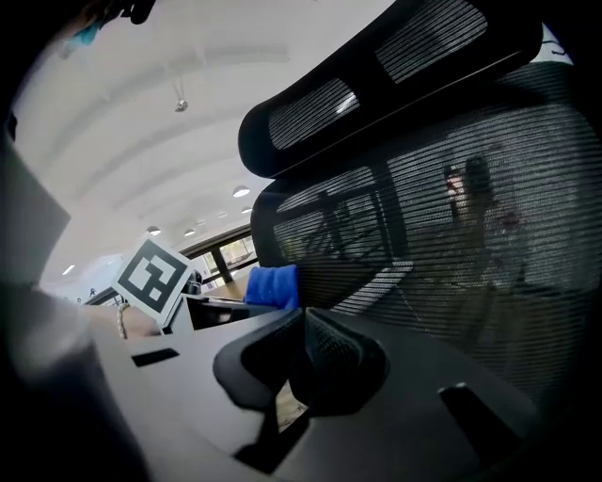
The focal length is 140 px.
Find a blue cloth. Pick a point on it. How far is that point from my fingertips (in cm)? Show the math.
Where the fingertips would meet: pixel (296, 307), depth ≈ 10.7 cm
Blue cloth: pixel (273, 286), depth ≈ 18.7 cm
Ahead = object depth - fingertip depth = 18.7 - 10.7 = 8.0 cm
Right of the fingertips ≈ -3.7 cm
Down from the fingertips ≈ 1.0 cm
Total distance = √(ahead² + right² + down²) = √(8.0² + (-3.7)² + 1.0²) = 8.9 cm
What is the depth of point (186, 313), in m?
0.096
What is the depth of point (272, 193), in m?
0.226
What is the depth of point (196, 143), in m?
2.589
